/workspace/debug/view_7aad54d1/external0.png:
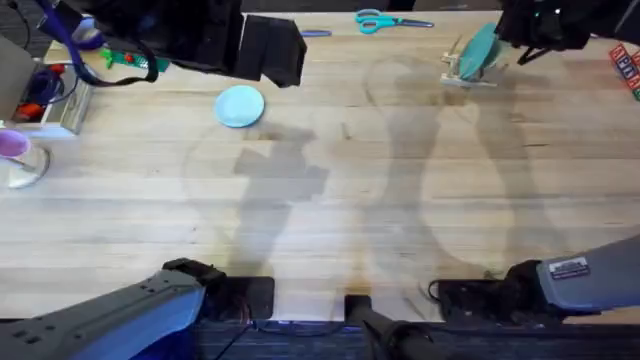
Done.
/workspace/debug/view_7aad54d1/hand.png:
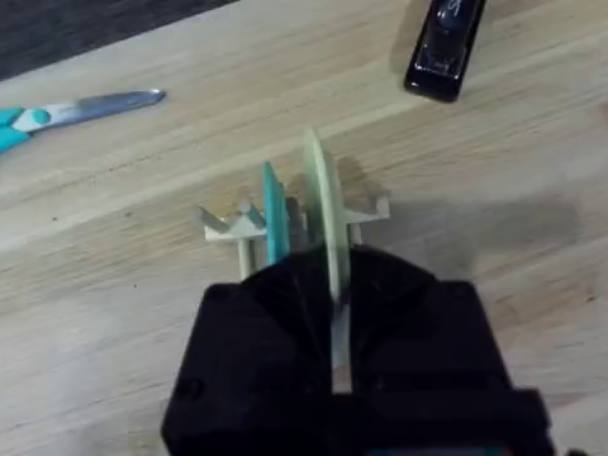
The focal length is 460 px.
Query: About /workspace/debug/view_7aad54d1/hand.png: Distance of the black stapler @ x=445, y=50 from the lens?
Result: Roughly 31.0 cm.
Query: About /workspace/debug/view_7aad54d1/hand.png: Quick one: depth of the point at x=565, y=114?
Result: I'd say 32.7 cm.
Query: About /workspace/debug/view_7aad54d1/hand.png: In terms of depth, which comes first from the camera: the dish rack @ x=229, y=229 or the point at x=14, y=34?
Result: It's the dish rack @ x=229, y=229.
